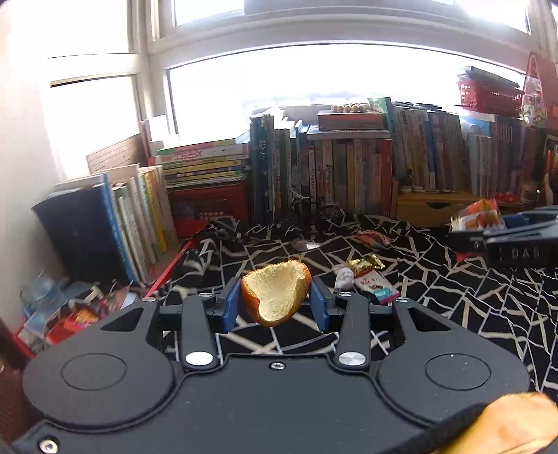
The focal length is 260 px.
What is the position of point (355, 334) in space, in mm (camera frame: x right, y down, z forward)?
(24, 35, 73)

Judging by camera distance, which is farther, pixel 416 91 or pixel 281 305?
pixel 416 91

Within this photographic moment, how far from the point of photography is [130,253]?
0.466 meters

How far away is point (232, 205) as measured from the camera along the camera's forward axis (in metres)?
0.649

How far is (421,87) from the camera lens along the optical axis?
27.25 inches

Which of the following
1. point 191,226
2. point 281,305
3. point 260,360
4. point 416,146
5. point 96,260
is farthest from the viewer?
point 191,226

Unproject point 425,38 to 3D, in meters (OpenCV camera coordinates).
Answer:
(0.427, -0.525, 0.525)

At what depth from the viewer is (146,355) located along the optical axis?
57 mm

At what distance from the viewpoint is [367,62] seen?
0.698 meters

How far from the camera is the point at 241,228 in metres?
0.634

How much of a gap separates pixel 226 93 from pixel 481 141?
0.799 meters

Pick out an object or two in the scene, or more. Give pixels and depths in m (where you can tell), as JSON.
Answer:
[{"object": "black-and-white patterned cloth", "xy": [435, 300], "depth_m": 0.388}, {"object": "bright window", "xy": [314, 80]}, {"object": "gold foil wrapper", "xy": [366, 263], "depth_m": 0.482}, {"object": "small red-and-white packet", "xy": [375, 285], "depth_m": 0.442}]

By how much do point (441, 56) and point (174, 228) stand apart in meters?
0.995

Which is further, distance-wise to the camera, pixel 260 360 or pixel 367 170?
pixel 367 170

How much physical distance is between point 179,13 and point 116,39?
0.810 feet

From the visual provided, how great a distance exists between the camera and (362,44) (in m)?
0.667

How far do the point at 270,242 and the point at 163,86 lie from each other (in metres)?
0.649

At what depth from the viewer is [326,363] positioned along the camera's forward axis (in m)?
0.060
